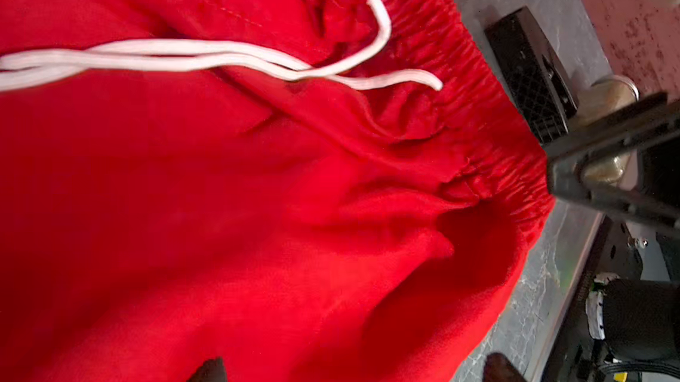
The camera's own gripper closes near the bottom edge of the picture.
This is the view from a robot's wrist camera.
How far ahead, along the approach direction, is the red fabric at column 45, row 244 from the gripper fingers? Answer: 0.050 meters more.
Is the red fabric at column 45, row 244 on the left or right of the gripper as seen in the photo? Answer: Hmm, left.
